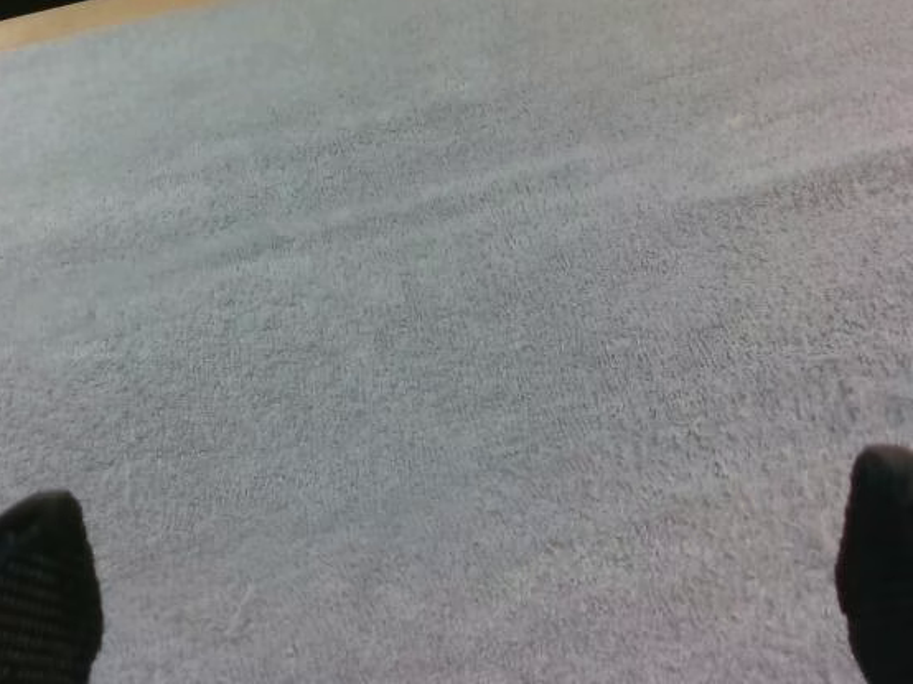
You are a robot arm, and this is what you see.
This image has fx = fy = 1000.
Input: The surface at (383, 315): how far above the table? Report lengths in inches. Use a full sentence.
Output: The surface at (383, 315) is 0 inches above the table.
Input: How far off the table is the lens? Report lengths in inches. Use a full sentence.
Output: The camera is 12 inches above the table.
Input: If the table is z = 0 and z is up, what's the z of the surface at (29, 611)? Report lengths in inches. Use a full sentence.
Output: Measured up from the table, the surface at (29, 611) is at 9 inches.
